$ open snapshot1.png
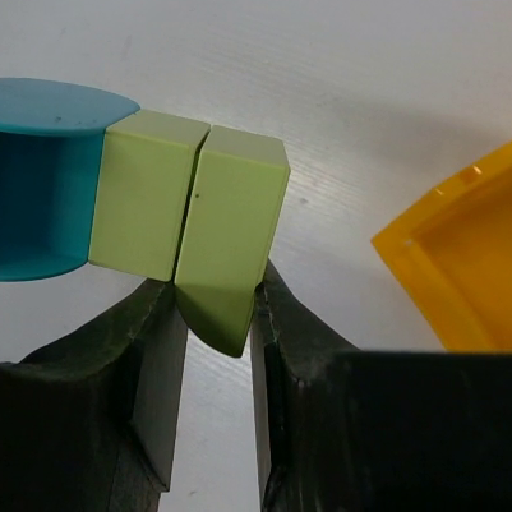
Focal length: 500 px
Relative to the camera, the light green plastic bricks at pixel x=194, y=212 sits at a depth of 119 millimeters.
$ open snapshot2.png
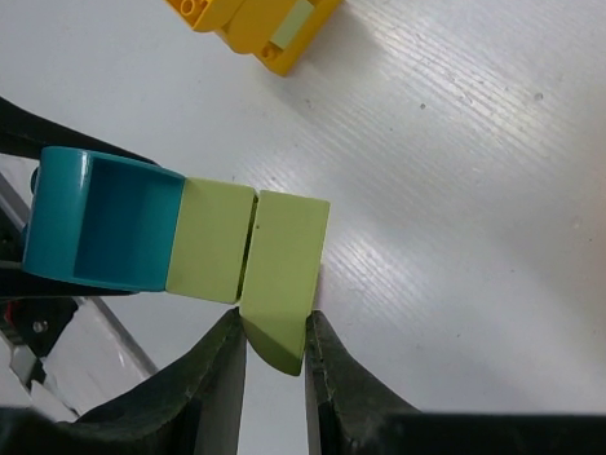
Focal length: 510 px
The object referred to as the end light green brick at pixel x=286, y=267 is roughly 43 millimeters long.
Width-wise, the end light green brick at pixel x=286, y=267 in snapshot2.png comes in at 19 millimeters.
